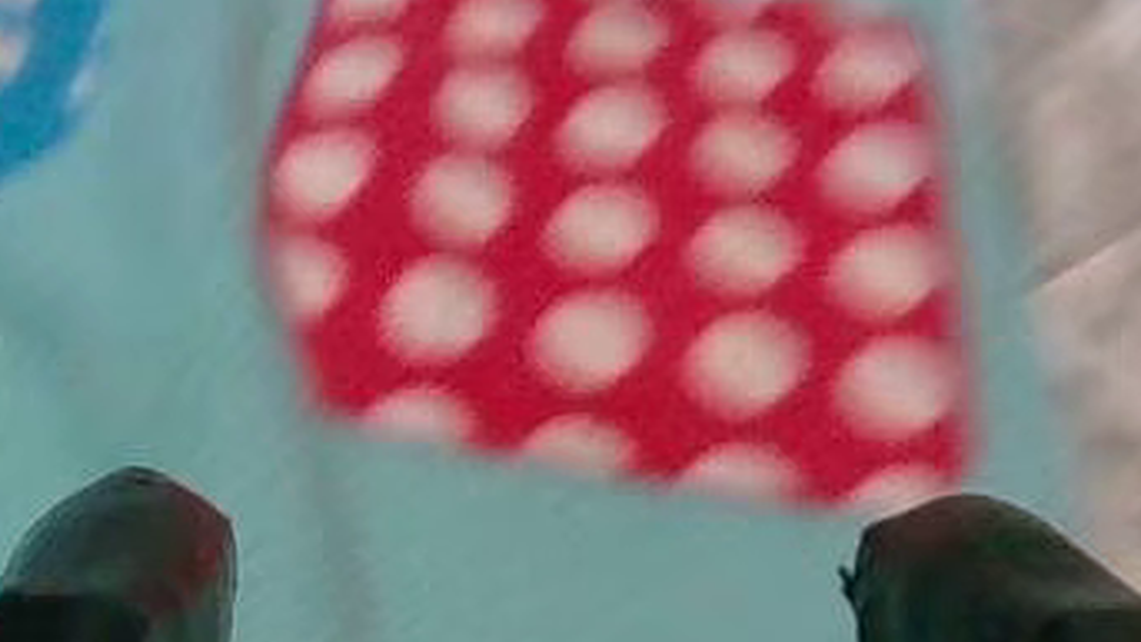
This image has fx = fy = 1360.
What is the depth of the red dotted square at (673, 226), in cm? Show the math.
Real span ≈ 13.7 cm
Edge pixels: (269, 160), (958, 273)
Span in pixels = sqrt((958 - 269)^2 + (273 - 160)^2) = 698 px
Distance = focal length * real span / span in pixels = 1360 * 13.7 / 698 = 26.7 cm
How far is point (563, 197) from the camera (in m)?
0.27
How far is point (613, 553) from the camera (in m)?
0.21
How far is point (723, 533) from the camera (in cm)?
22.0
